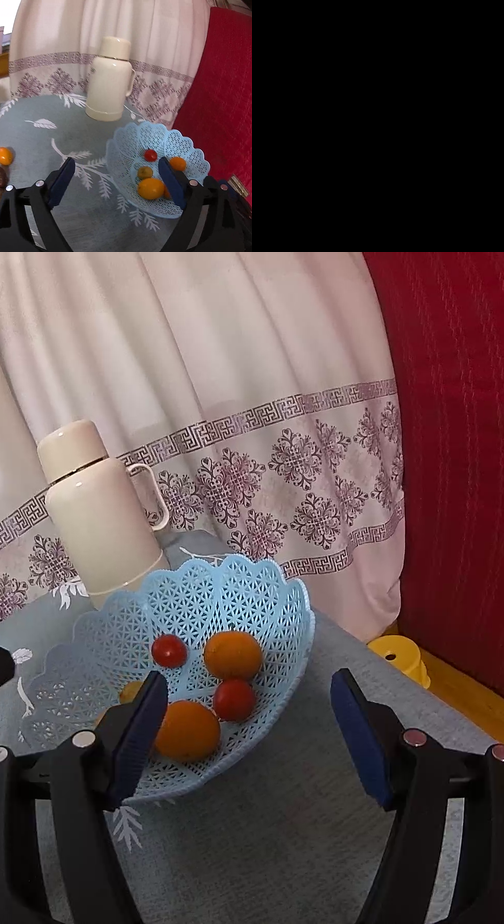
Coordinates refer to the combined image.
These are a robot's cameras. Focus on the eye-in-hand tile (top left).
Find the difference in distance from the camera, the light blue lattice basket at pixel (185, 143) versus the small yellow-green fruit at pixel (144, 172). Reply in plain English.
With the small yellow-green fruit at pixel (144, 172) set to zero depth, the light blue lattice basket at pixel (185, 143) sits at 2.6 inches.
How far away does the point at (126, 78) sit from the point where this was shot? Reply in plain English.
From the viewpoint of this photo, the point at (126, 78) is 12.6 inches away.
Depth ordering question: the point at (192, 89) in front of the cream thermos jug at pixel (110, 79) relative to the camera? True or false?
false
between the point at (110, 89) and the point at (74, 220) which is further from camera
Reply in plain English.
In terms of distance to the camera, between the point at (110, 89) and the point at (74, 220) the larger belongs to the point at (110, 89).
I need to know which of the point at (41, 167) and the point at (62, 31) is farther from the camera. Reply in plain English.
Of the point at (41, 167) and the point at (62, 31), the one with the larger depth is the point at (62, 31).
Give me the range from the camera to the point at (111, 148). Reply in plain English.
The distance between the lens and the point at (111, 148) is 8.0 inches.
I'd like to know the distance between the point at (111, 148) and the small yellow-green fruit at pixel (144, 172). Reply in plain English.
The Euclidean distance from the point at (111, 148) to the small yellow-green fruit at pixel (144, 172) measures 2.9 inches.
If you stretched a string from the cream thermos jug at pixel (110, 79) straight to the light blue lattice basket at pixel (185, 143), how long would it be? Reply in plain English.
The distance from the cream thermos jug at pixel (110, 79) to the light blue lattice basket at pixel (185, 143) is 9.8 inches.
